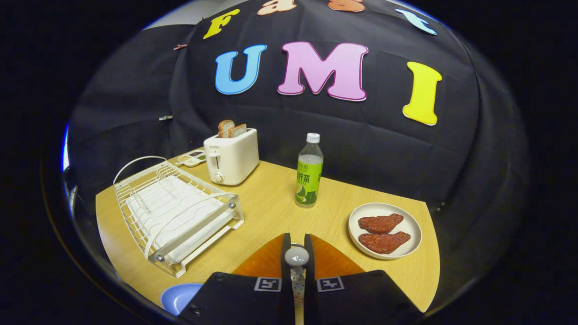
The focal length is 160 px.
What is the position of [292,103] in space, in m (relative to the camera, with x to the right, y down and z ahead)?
(0.012, -0.267, 0.592)

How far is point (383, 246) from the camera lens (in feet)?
0.791

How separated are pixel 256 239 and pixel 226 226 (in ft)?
0.252

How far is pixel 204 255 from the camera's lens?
0.761 feet

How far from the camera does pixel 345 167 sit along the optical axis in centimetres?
60.6

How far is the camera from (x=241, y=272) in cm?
6.7

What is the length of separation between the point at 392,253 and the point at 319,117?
0.547m

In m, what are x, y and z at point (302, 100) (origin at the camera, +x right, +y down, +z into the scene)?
(0.047, -0.274, 0.574)

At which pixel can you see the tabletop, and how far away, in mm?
[270, 203], 411 mm

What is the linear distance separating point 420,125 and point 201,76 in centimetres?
111.9

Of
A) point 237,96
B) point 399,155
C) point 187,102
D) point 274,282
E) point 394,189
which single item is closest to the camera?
point 274,282

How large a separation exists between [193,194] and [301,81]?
0.588m

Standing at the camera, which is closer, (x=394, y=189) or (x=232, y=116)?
(x=394, y=189)

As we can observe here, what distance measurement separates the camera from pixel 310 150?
13.70 inches

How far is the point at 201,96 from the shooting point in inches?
29.73

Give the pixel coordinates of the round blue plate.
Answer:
[180, 297]

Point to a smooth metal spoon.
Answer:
(296, 256)

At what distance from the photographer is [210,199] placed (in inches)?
15.87

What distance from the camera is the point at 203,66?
0.676m

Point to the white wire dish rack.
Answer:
(175, 211)

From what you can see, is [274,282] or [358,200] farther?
[358,200]
